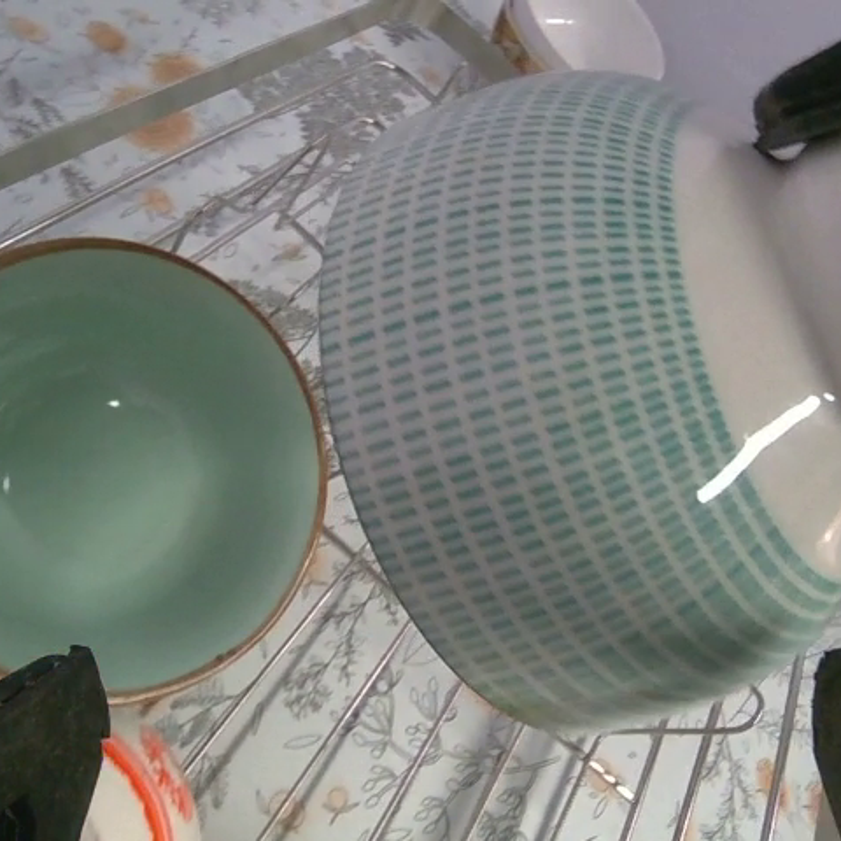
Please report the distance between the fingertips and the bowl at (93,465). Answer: 16.9 centimetres
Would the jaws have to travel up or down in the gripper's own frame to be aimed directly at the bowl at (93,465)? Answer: down
